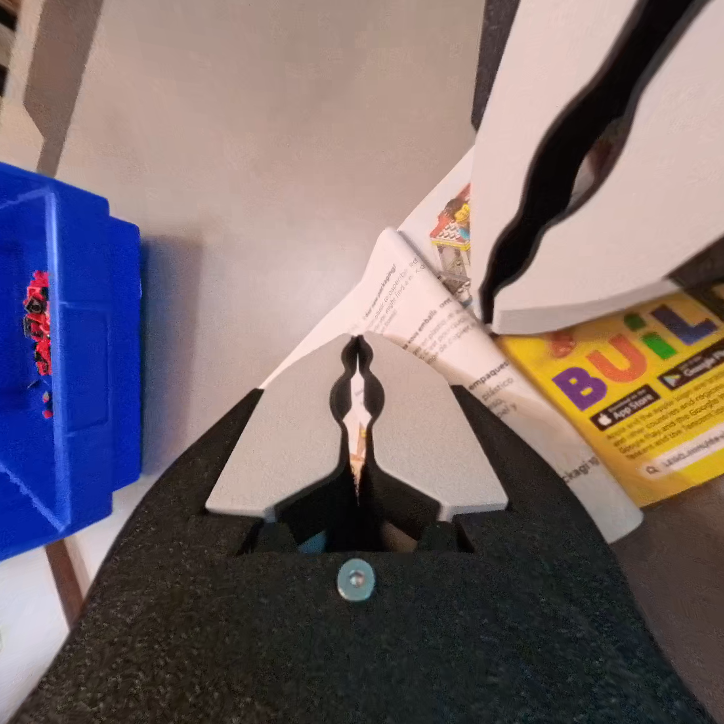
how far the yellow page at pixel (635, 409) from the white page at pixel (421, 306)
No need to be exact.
roughly 8 cm
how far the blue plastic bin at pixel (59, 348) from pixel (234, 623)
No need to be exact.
roughly 21 cm
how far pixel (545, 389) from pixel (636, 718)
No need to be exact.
roughly 8 cm
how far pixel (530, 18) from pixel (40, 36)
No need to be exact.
roughly 51 cm
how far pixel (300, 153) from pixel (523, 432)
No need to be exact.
roughly 17 cm
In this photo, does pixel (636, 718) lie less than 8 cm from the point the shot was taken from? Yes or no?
yes
